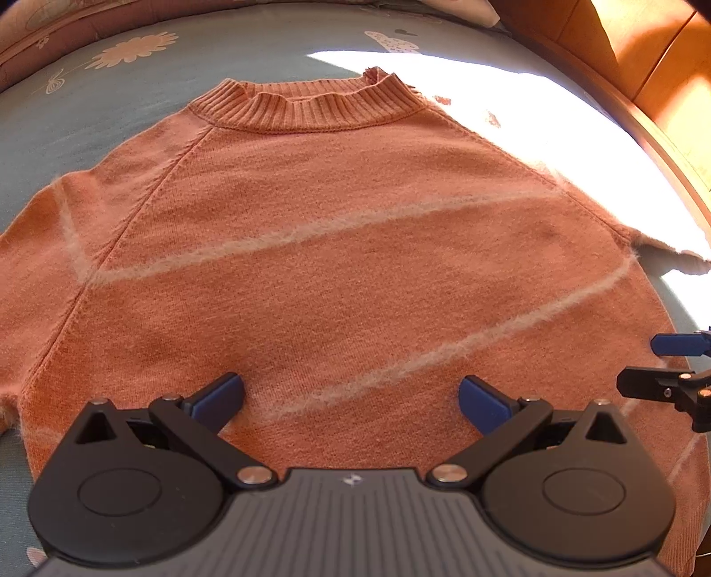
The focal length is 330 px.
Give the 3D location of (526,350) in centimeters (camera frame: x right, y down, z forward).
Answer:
(9.7, 2.8, 16.5)

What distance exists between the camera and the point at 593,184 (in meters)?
0.280

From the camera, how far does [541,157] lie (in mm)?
273

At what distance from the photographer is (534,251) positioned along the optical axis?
0.202 meters

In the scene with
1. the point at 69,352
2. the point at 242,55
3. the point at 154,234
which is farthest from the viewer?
the point at 242,55

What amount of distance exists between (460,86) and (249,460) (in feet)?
1.366

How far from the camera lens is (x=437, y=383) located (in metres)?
0.150

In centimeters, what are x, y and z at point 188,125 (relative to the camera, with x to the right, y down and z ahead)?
(-12.7, -13.6, 20.9)

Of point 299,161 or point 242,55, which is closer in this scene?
point 299,161

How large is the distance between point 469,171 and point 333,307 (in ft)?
0.530

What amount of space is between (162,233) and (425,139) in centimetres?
20.3

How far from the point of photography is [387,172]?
0.212 metres

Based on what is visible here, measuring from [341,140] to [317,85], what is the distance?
3.56 inches

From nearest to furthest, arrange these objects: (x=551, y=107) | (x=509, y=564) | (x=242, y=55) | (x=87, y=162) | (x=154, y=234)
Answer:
(x=509, y=564) < (x=154, y=234) < (x=87, y=162) < (x=242, y=55) < (x=551, y=107)

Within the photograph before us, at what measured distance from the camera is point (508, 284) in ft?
0.601

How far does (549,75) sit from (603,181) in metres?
0.396

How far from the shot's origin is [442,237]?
0.193 m

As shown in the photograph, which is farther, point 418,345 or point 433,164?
point 433,164

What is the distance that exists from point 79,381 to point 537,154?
1.321 feet

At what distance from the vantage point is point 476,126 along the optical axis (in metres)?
0.269

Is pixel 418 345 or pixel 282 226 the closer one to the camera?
pixel 418 345

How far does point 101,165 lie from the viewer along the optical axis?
0.611 feet

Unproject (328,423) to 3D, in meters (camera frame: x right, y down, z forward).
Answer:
(-0.010, 0.053, 0.136)
